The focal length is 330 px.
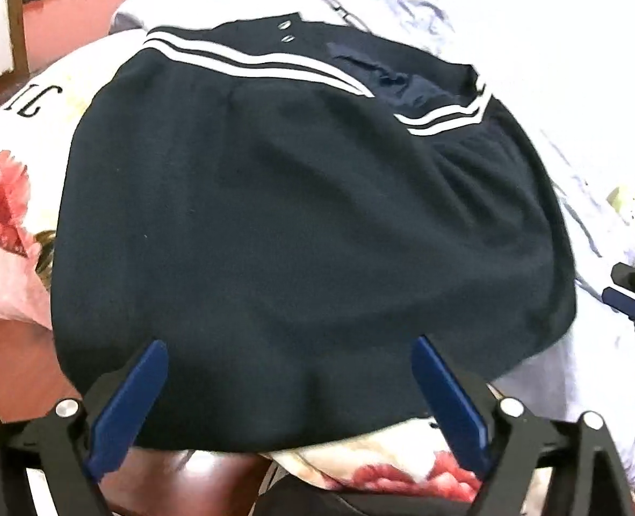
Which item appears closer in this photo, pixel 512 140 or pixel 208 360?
pixel 208 360

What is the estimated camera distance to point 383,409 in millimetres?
191

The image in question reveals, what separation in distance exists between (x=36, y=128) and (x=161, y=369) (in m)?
0.233

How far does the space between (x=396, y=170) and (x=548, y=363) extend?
301 mm

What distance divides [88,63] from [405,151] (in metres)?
0.302

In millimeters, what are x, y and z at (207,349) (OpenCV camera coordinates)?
(-59, 50, 168)

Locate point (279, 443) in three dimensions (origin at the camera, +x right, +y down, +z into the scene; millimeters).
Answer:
(-20, 105, 166)

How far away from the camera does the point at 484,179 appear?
294 millimetres

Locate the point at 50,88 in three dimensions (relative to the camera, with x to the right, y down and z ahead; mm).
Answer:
(-225, -148, 186)

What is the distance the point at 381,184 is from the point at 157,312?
180 mm

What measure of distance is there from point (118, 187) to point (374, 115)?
0.198 m

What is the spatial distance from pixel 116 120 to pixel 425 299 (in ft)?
0.820

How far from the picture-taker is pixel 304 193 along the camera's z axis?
22.3 centimetres

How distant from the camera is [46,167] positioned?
0.186 metres

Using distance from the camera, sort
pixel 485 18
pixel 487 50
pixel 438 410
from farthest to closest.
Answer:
1. pixel 485 18
2. pixel 487 50
3. pixel 438 410

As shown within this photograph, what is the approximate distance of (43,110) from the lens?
181 millimetres

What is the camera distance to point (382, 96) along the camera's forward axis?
12.38 inches

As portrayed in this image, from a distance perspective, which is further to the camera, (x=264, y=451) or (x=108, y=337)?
(x=264, y=451)

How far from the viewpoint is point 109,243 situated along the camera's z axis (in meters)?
0.157

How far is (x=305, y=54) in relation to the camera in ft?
0.864

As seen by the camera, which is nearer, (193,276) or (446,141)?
(193,276)

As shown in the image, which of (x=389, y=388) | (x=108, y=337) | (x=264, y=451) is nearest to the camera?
(x=108, y=337)

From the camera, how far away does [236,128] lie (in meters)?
0.227
